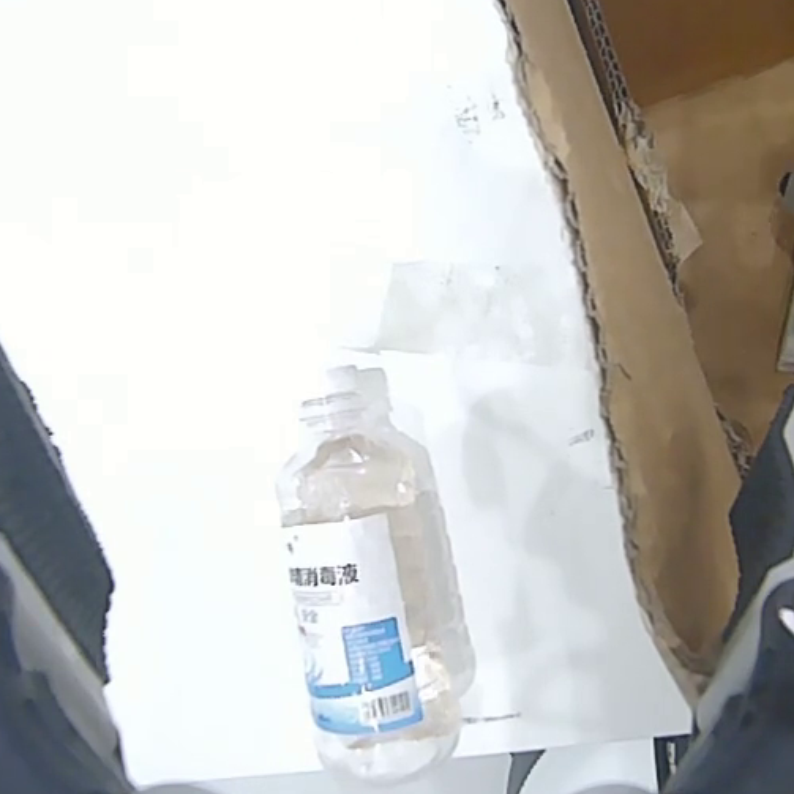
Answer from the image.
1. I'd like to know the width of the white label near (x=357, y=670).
About 4.6 centimetres
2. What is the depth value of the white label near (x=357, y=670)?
About 31.4 centimetres
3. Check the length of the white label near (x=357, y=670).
About 9.0 centimetres
